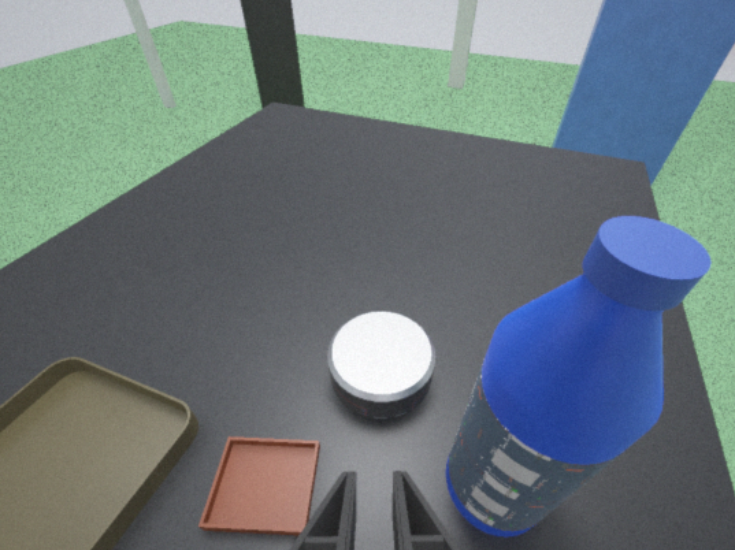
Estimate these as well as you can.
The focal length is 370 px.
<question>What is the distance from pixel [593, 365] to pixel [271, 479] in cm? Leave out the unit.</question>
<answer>22</answer>
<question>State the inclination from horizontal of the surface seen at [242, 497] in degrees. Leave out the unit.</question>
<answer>0</answer>
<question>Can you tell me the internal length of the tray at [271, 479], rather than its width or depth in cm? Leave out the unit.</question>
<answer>6</answer>
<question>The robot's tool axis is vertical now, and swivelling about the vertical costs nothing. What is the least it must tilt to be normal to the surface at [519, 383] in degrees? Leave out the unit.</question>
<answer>63</answer>
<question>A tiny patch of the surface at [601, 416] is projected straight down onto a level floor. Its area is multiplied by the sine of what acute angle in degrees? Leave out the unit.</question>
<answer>27</answer>
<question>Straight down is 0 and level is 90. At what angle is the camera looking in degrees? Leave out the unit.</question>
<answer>47</answer>
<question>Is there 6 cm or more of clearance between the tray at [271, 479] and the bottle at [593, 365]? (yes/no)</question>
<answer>Yes.</answer>
